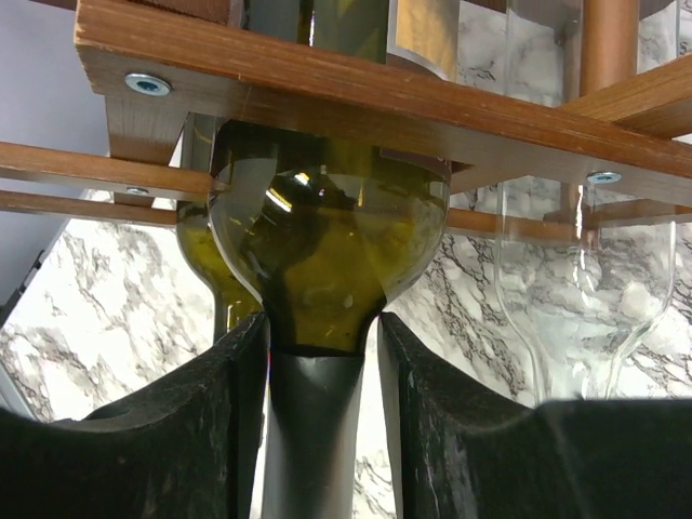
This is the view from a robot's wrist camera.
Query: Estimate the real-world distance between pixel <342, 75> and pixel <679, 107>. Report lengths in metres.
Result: 0.069 m
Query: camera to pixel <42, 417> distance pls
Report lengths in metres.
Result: 0.397 m
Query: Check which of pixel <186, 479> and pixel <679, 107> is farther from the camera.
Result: Pixel <679, 107>
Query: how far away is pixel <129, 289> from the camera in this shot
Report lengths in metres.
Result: 0.374 m
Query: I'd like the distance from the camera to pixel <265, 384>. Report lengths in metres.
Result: 0.132 m
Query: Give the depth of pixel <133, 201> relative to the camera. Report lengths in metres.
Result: 0.260 m
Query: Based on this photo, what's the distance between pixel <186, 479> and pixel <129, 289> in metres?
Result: 0.343 m
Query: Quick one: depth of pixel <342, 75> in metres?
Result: 0.082 m
